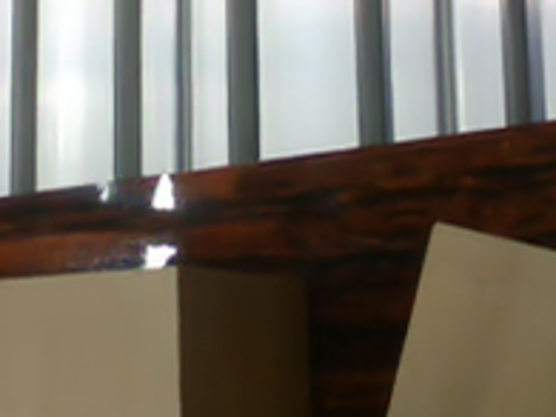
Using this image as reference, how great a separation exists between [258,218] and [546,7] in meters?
0.09

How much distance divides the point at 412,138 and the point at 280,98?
41 millimetres

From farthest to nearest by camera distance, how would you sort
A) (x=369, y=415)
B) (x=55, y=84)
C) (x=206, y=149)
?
(x=55, y=84), (x=206, y=149), (x=369, y=415)

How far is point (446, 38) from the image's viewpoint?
0.32 m

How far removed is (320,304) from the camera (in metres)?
0.33

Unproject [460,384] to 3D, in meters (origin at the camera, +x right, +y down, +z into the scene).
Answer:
(0.035, 0.033, 0.248)

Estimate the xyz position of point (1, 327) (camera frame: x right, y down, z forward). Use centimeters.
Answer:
(-6.6, 2.8, 30.6)

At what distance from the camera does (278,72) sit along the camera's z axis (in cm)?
34.8

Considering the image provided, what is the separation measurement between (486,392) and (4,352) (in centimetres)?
12.0

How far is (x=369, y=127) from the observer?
0.33 meters

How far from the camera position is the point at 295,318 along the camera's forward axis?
32.6 centimetres

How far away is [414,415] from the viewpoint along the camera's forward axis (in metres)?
0.25

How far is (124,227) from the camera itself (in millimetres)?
365

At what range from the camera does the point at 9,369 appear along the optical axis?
304 mm

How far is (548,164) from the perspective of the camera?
0.30 m

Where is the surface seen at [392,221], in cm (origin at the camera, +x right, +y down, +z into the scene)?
(2.8, 0.3, 32.4)

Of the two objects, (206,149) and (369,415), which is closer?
(369,415)

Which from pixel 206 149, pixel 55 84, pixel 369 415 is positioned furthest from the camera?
pixel 55 84

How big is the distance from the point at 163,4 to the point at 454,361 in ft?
0.54

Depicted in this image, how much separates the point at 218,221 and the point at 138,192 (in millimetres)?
29

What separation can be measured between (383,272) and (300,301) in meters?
0.02
